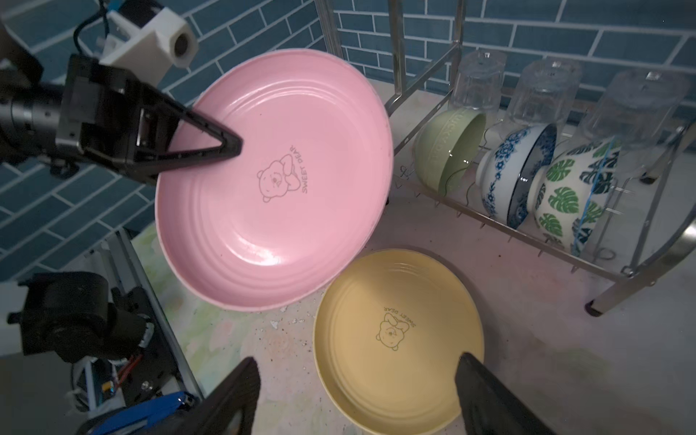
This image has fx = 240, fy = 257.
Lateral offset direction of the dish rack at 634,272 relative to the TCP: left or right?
It's right for the dish rack at 634,272.

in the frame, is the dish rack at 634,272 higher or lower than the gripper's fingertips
The dish rack at 634,272 is higher in the frame.

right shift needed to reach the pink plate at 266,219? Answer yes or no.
No.

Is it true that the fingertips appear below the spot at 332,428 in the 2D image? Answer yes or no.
No.

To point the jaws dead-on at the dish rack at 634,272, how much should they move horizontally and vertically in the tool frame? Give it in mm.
Aligning the claw with the dish rack at 634,272 in the end effector's frame takes 264 millimetres right and 49 millimetres down.

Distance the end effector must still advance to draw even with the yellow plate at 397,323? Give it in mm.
Close to 168 millimetres.

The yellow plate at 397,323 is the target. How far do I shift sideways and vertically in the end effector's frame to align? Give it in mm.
Move the gripper 59 millimetres right and 158 millimetres down.

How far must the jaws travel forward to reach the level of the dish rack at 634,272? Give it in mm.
I'd say 122 millimetres.

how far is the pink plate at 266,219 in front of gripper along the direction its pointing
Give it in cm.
Around 12.9 centimetres forward.

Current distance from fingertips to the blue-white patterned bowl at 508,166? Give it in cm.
Estimated at 25.9 centimetres.

